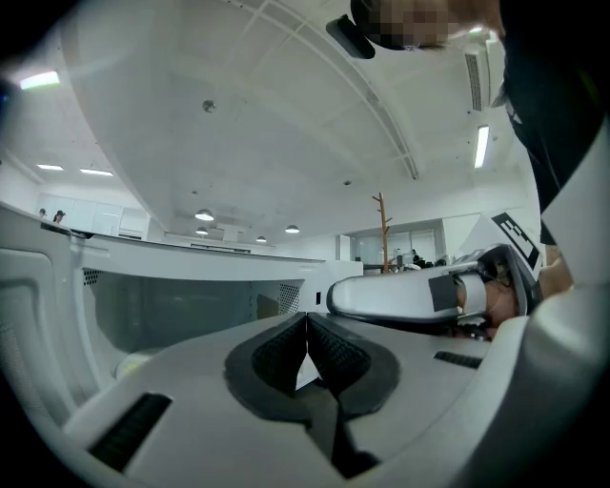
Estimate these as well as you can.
which is nearer, the spot at (318, 328) or the spot at (338, 125) That would be the spot at (318, 328).
Depth ordering question: the spot at (243, 180) in front of the spot at (233, 213) relative to the camera? (yes/no) Yes.
Tell me how far into the scene the spot at (228, 183) sits, measured from the camera. (in feet) Around 11.8 feet.
Is it the spot at (285, 317) or the spot at (327, 207) that's closer to the camera? The spot at (285, 317) is closer to the camera.
how far apart the spot at (243, 180) and the spot at (327, 207)
(in feet) Best guess: 9.5 feet.
